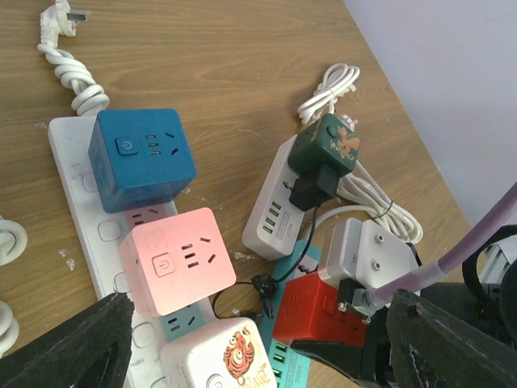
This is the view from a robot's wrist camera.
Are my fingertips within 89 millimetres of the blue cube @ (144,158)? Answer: No.
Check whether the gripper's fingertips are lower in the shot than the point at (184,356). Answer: No.
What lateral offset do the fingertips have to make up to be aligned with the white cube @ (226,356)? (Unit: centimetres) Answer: 2.1 centimetres to the left.
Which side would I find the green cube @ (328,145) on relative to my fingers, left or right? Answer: Right.
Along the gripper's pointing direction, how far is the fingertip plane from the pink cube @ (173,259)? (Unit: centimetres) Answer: 9.7 centimetres.
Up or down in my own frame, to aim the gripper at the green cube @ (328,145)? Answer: Down.
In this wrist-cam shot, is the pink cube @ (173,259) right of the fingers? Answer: No.
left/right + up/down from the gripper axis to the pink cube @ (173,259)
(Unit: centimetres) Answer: 5.5 centimetres to the left, then 5.3 centimetres down.
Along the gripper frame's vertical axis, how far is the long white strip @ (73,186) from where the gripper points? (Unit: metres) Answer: 0.026 metres down.
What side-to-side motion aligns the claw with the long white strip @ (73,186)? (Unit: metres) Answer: 0.145 metres to the left.
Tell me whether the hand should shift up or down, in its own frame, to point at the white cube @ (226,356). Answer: Down.
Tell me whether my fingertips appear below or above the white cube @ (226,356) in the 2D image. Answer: Above.
